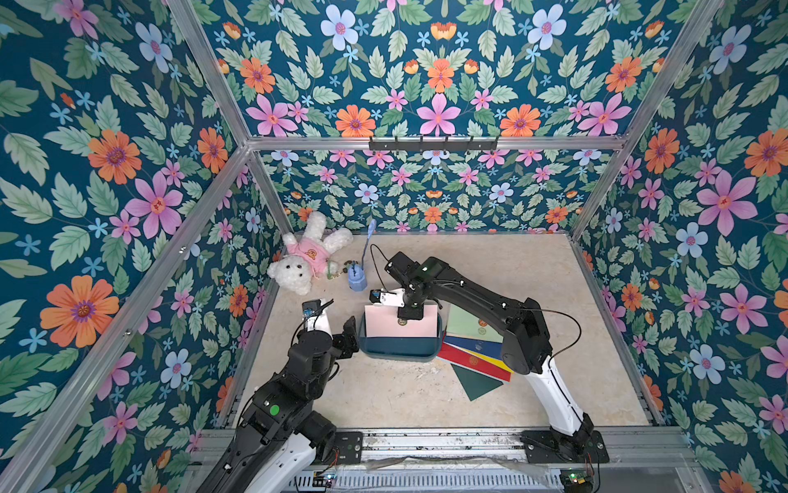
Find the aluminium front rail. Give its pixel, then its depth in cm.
(389, 456), 74.5 cm
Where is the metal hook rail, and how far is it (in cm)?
(445, 145), 93.2 cm
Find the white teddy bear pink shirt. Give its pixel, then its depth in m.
(307, 258), 1.042 m
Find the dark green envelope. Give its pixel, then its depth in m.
(474, 384), 0.856 m
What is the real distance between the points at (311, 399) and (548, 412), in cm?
49.6
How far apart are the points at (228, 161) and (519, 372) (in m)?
0.954
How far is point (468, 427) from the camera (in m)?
0.794
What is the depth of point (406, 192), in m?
1.116
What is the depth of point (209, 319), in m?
0.822
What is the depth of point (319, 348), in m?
0.513
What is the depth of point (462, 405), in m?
0.824
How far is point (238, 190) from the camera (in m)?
0.949
